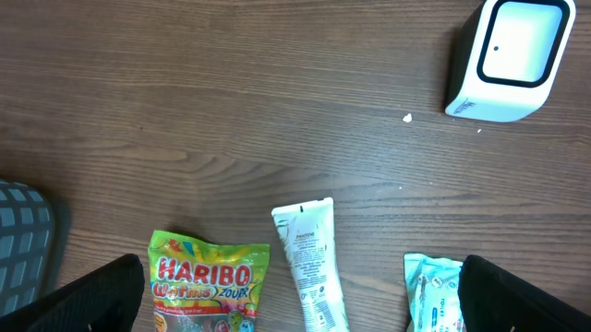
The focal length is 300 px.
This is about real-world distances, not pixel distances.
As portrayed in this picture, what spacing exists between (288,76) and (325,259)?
23.7cm

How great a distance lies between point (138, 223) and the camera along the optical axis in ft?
1.291

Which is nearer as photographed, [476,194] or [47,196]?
[476,194]

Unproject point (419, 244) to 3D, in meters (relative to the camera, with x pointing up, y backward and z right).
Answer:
(-0.096, -0.370, 0.152)

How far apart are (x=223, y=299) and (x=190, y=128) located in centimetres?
22.0

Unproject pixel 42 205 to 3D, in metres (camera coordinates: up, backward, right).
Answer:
(-0.045, -0.350, -0.301)

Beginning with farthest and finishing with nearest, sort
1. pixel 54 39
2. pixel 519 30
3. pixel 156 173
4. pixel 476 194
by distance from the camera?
pixel 54 39, pixel 156 173, pixel 476 194, pixel 519 30

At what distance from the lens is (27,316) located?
0.060m

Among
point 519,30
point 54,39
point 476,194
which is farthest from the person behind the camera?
point 54,39

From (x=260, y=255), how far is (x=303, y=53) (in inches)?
10.53

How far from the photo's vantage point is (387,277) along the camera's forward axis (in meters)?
0.369

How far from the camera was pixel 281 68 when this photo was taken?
0.399 m

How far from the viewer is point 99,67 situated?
0.415m

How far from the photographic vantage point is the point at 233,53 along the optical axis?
1.327 feet

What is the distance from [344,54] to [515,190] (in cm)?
27.4

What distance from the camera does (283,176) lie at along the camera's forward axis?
1.269 ft

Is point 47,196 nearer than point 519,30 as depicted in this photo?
No

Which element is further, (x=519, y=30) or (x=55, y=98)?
(x=55, y=98)

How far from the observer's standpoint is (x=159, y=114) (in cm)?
40.4

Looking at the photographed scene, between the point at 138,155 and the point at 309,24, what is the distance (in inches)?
11.39

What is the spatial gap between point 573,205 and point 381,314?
27.0 cm

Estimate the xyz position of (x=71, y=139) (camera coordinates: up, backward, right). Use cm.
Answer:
(3.8, -40.9, -31.0)

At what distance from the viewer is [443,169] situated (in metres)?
0.375
